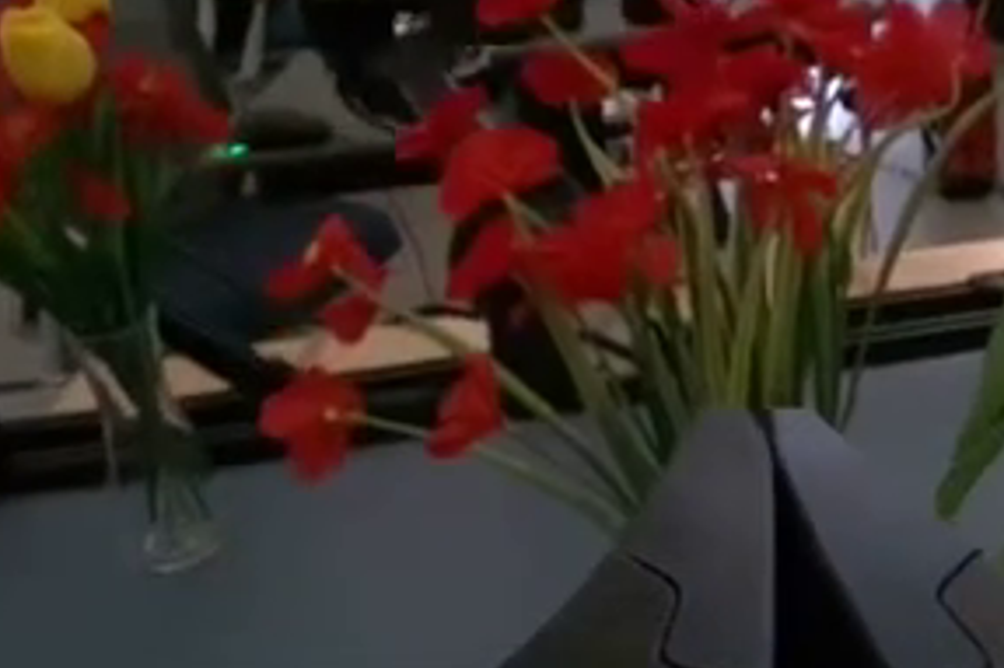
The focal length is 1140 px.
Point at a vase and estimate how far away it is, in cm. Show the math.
Pixel: (152, 452)
Opposite edges: (107, 460), (192, 428)
Size in the image = sqrt((192 - 107)**2 + (460 - 428)**2) = 91 px
Physical size ~ 5.3 cm
Depth = focal length * physical size / size in the image = 1140 * 5.3 / 91 = 66.4 cm
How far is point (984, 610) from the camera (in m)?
0.07
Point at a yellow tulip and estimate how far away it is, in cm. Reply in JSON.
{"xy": [43, 47], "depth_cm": 47.6}
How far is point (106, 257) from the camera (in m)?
0.54
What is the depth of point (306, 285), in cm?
34.6
